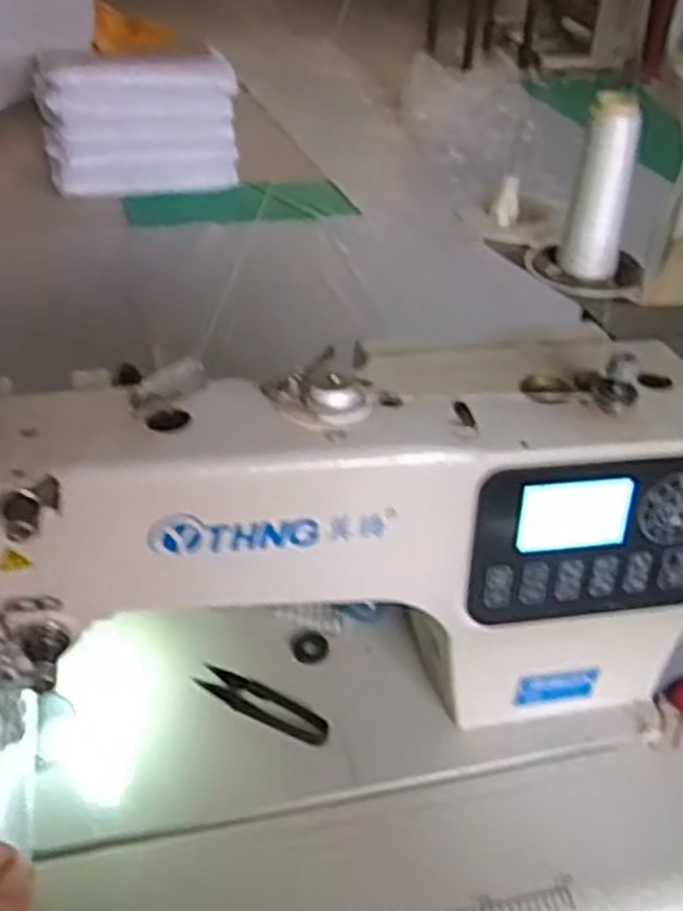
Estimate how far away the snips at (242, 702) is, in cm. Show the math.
Endpoints: (196, 678), (327, 741)
Physical size ~ 9.5 cm
Apparent size = sqrt((327 - 196)**2 + (741 - 678)**2) = 145 px
Focal length ~ 900 px
Depth = focal length * physical size / apparent size = 900 * 9.5 / 145 = 59.0 cm
